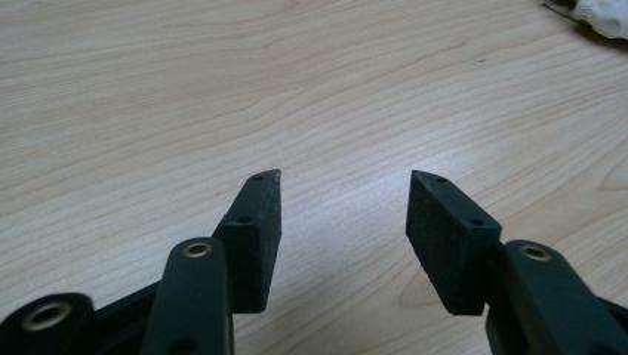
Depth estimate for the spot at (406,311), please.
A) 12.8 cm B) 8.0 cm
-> A) 12.8 cm
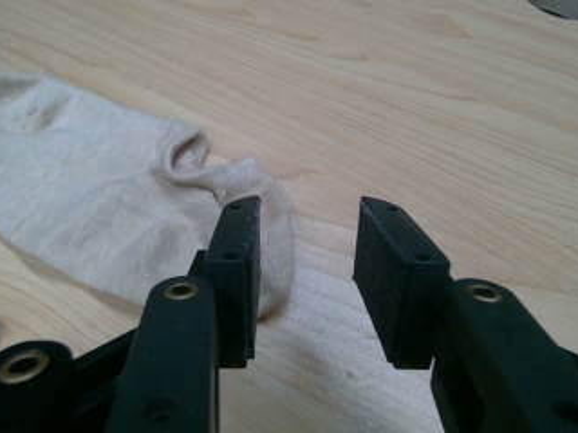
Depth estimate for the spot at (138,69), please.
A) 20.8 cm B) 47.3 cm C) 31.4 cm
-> A) 20.8 cm
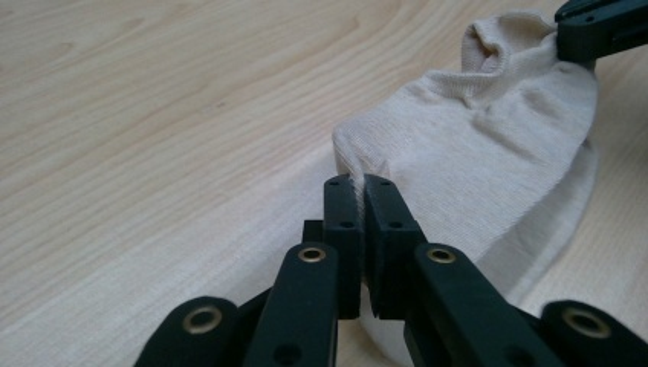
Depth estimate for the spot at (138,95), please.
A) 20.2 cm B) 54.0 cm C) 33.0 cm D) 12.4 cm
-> A) 20.2 cm
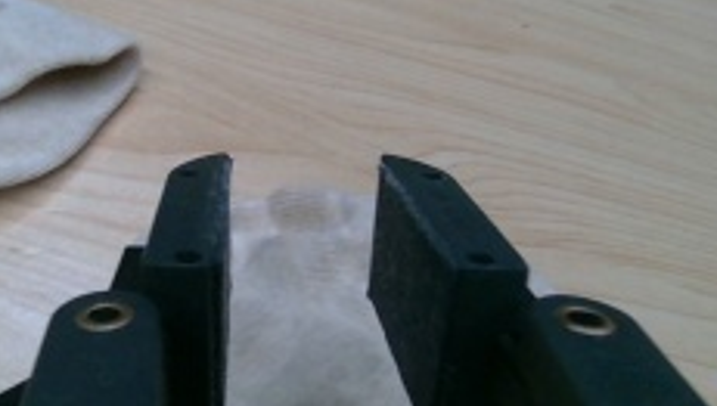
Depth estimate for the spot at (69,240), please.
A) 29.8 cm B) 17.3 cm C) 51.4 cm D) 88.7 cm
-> B) 17.3 cm
